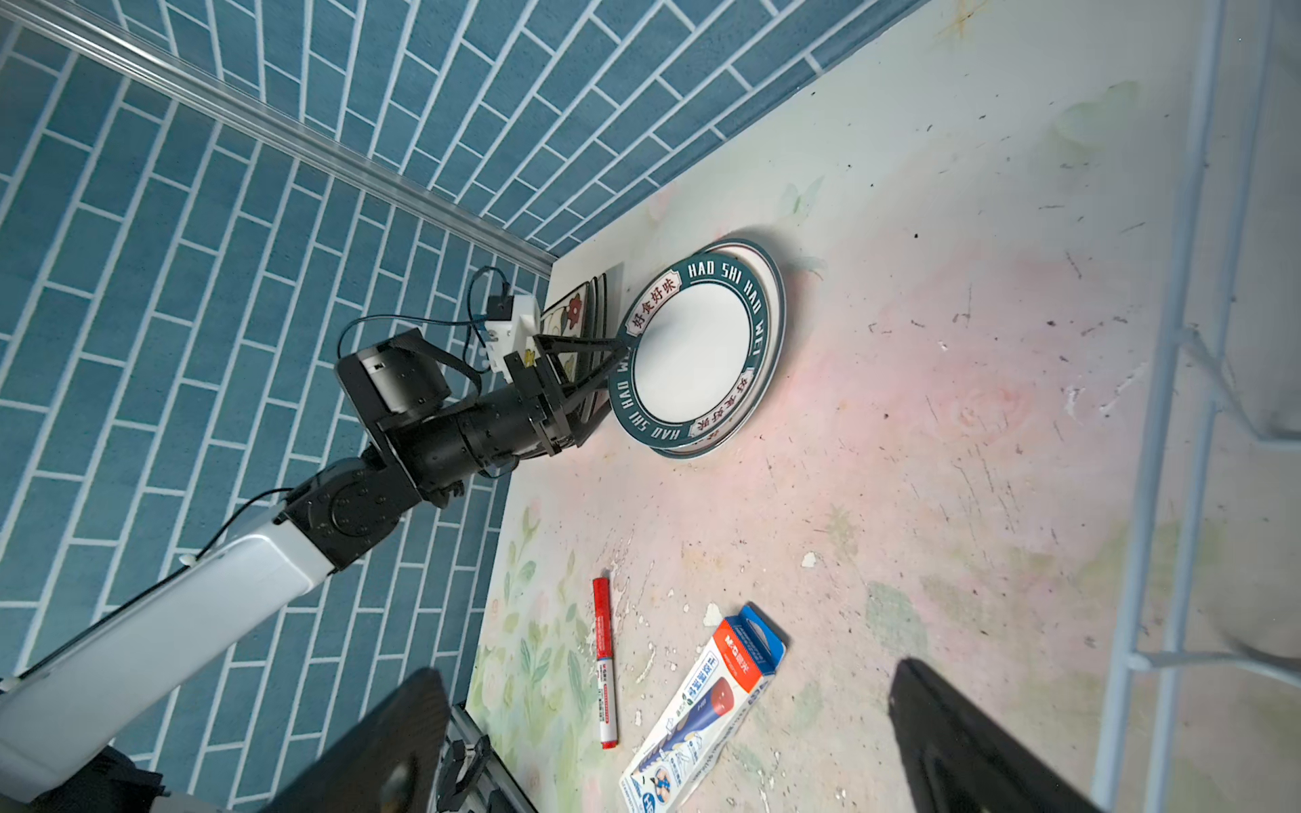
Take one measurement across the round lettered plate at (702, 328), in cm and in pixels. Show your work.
Real size ≈ 20.0 cm
Edges: (642, 441), (757, 247)
Apparent size = √((757 − 642)² + (441 − 247)²) = 226 px
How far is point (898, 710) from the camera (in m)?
0.088
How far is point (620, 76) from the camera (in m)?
0.487
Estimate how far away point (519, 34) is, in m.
0.459
